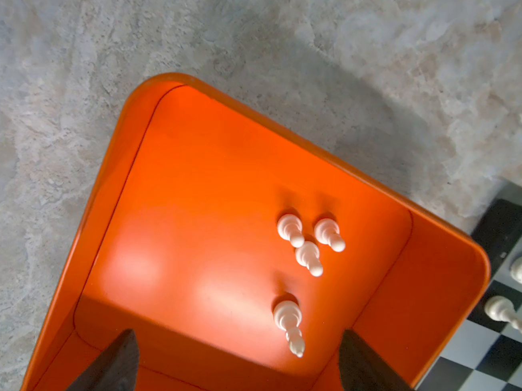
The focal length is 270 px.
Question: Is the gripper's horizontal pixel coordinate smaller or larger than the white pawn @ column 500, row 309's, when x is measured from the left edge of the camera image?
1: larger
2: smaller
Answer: 2

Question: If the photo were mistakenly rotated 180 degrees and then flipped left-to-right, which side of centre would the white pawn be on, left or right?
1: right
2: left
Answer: 1

